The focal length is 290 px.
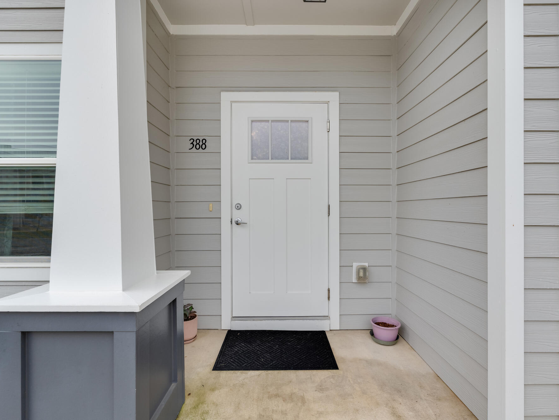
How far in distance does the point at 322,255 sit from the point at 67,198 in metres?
1.78

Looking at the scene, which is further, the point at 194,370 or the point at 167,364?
the point at 194,370

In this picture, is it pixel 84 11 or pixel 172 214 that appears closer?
pixel 84 11

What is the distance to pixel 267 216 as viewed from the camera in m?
2.36

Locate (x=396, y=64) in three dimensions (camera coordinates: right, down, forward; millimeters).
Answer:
(965, -1196, 2338)

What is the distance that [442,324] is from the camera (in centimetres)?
171

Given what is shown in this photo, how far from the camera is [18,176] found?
160cm

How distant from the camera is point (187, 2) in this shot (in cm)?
209

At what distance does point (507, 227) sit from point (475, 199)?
0.26 metres

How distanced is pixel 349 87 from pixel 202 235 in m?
1.73

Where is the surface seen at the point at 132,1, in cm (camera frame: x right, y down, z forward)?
(-64, -91, 126)

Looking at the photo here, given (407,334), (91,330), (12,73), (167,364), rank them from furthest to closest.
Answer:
(407,334) > (12,73) > (167,364) > (91,330)

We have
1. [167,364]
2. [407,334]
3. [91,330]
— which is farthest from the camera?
[407,334]

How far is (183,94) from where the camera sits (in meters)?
2.37

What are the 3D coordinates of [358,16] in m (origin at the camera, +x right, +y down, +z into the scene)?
(0.62, -1.52, 2.23)

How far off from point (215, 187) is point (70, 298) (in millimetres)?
1467

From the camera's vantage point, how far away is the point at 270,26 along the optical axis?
233 cm

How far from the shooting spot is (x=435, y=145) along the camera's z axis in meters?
1.77

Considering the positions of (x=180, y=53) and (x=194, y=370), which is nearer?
(x=194, y=370)

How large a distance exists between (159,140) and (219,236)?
865 mm

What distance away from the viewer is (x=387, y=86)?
7.75ft

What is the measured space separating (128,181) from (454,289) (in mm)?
1749

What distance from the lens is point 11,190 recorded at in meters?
1.59
